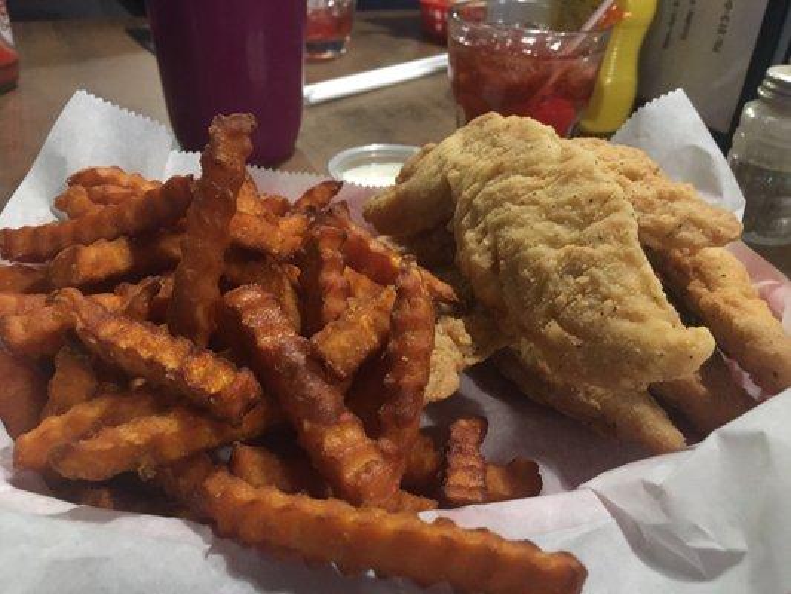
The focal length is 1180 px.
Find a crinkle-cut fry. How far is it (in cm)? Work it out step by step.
Position in the image: (209, 229)
Edges: (186, 336), (236, 113)
Apparent size = √((236 − 186)² + (336 − 113)²) = 229 px
Actual size ≈ 6.8 cm
Depth = focal length × actual size ÷ apparent size = 1180 × 6.8 ÷ 229 = 35.0 cm
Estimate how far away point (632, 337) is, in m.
0.347
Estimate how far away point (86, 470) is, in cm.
31.7
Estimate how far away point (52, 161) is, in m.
0.471
